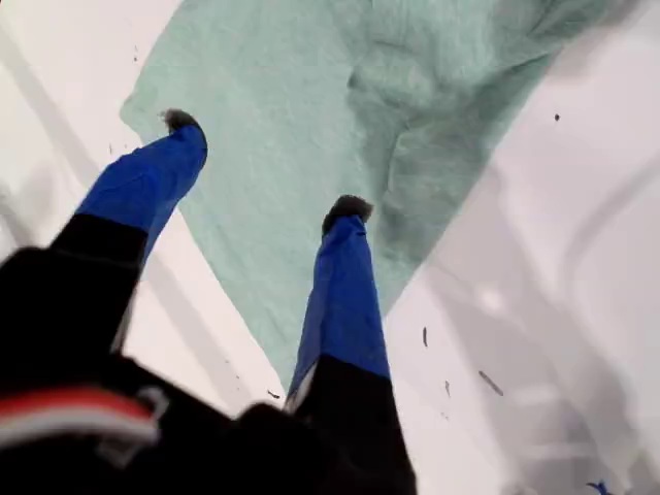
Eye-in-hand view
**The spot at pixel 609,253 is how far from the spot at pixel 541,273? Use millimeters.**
30 millimeters.

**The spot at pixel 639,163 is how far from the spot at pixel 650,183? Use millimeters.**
9 millimeters.

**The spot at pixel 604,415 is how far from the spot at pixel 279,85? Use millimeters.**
244 millimeters.

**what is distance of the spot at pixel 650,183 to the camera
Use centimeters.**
21.9 centimeters.

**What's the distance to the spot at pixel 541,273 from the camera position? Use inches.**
9.7 inches.

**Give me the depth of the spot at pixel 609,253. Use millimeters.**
231 millimeters.

